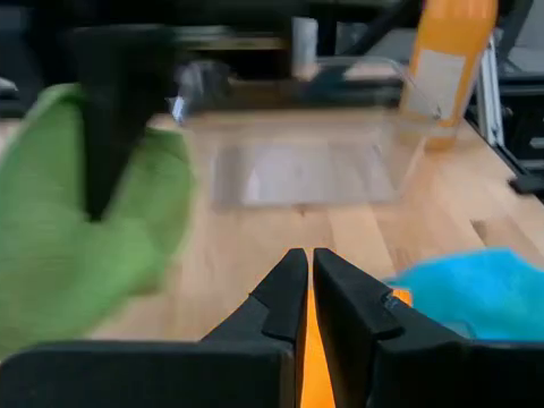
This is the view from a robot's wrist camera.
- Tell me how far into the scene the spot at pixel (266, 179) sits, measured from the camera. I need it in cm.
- Around 42.4 centimeters.
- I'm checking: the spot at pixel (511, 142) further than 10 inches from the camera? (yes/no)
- Yes.
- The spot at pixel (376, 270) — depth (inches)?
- Around 12.8 inches.
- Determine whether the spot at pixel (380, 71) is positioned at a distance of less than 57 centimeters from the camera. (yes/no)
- Yes.
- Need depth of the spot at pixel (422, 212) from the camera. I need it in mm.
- Around 383 millimeters.
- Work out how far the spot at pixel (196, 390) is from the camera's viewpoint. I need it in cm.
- Around 3.5 centimeters.
